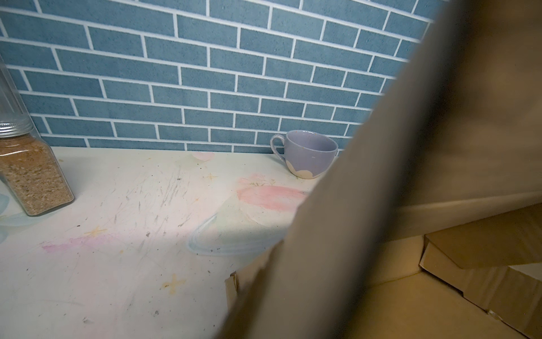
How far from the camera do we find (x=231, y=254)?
10.10 inches

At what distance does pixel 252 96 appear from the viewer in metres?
0.482

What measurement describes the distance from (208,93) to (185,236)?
0.333 metres

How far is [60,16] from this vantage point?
1.120ft

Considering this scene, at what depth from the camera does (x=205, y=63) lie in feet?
1.391

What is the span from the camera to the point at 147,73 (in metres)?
0.412

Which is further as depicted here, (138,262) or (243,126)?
(243,126)

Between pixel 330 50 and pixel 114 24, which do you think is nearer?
pixel 114 24

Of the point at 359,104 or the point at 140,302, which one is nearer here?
the point at 140,302

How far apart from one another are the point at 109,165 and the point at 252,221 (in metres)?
0.316

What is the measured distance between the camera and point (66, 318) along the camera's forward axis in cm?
17.8

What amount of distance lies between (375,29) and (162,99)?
0.535 m

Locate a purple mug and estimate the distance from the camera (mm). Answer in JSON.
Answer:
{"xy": [308, 152], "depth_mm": 392}

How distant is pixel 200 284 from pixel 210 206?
0.434 ft

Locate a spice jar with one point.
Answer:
(29, 170)

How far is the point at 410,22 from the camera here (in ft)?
1.544

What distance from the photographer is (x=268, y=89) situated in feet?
1.578

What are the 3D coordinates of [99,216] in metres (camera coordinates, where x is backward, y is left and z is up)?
(-0.279, 0.241, -0.042)

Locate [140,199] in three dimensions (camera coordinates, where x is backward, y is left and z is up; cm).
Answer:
(-32.0, 20.8, -2.2)
